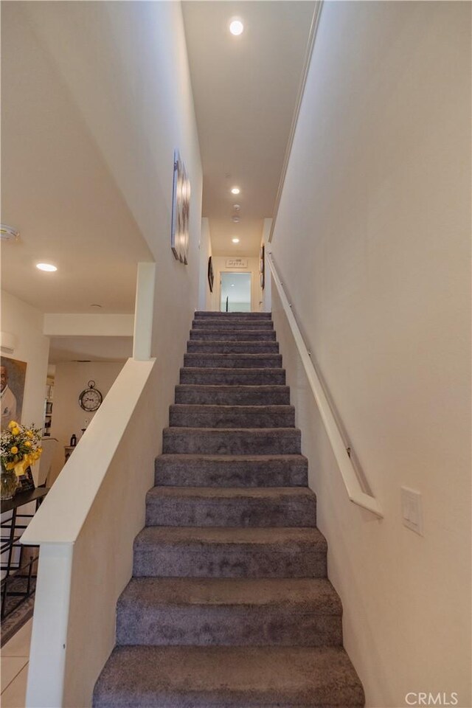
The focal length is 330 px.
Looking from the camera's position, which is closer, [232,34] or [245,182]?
[232,34]

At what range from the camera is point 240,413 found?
2723 mm

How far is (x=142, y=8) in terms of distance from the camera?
1881 millimetres

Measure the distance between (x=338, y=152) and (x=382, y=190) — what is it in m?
0.72

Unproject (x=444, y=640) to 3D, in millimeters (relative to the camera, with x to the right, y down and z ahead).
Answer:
(525, 722, 825)

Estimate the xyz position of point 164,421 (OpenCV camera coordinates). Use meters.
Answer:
(-0.56, 0.53, 2.55)

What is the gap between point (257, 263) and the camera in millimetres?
8859

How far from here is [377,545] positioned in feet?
3.89

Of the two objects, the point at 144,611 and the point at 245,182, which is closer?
the point at 144,611

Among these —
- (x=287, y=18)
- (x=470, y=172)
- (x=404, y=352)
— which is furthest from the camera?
(x=287, y=18)

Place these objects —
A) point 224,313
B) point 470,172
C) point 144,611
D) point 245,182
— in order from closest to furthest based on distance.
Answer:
point 470,172, point 144,611, point 224,313, point 245,182

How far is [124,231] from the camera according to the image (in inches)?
69.8

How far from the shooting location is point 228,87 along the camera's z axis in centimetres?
403

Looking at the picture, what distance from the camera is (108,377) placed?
6.95 metres

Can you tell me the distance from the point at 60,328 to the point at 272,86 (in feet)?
12.6

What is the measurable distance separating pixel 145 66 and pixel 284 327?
2.29 metres

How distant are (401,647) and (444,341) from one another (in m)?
0.96

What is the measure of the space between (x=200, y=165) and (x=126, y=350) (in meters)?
3.16

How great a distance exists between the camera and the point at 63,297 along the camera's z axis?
2922 millimetres

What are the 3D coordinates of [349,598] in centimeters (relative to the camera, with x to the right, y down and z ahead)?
(49, 106, 142)

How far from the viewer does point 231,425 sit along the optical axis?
2707 mm

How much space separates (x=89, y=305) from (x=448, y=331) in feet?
10.2
